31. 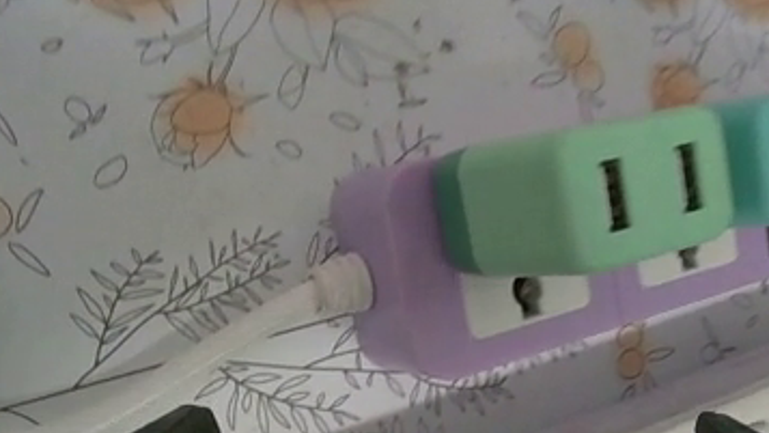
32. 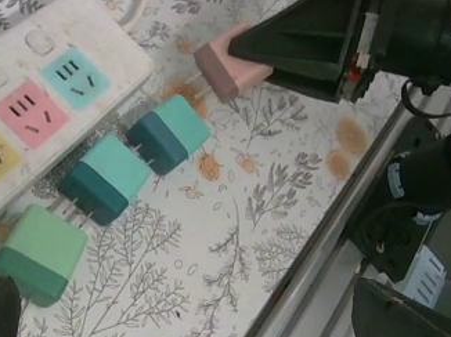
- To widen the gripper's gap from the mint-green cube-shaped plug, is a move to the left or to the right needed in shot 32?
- right
